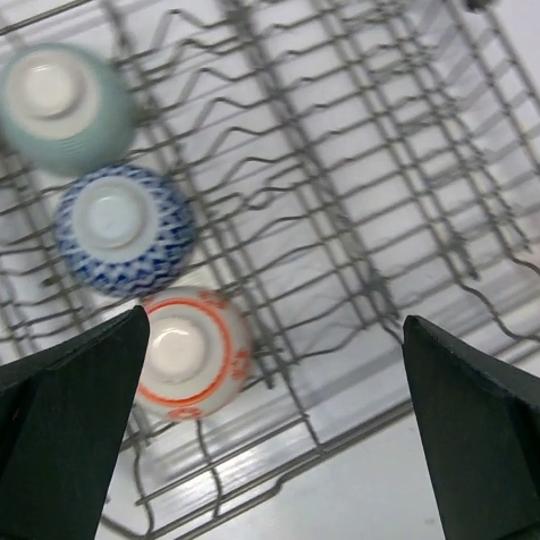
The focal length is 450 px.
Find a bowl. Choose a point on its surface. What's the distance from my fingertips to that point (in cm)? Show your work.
Where the fingertips would meet: at (274, 323), depth: about 14.9 cm
Bowl: at (124, 219), depth: about 33.5 cm
Ahead = object depth - fingertip depth = 33.5 - 14.9 = 18.6 cm
Right of the fingertips: about -12.1 cm
Down from the fingertips: about -5.6 cm
Total distance = sqrt(ahead^2 + right^2 + down^2) = sqrt(18.6^2 + (-12.1)^2 + (-5.6)^2) = 22.9 cm
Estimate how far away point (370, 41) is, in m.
0.437
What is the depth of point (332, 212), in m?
0.417
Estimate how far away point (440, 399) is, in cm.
11.1
